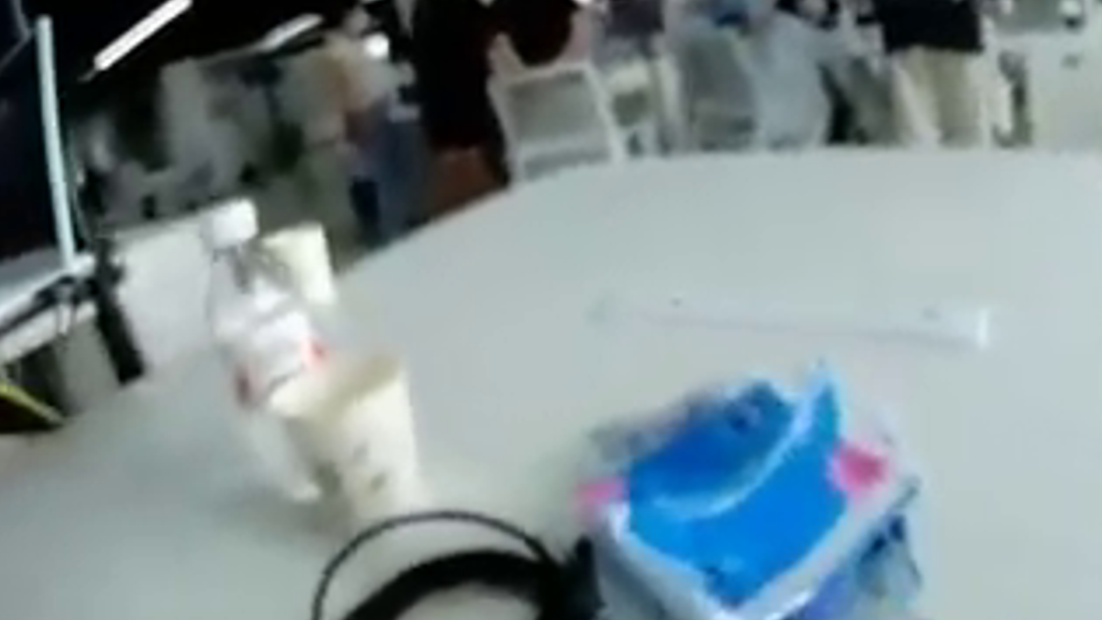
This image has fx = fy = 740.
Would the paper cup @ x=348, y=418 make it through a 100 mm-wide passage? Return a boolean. true
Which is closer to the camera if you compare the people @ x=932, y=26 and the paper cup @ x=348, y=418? the paper cup
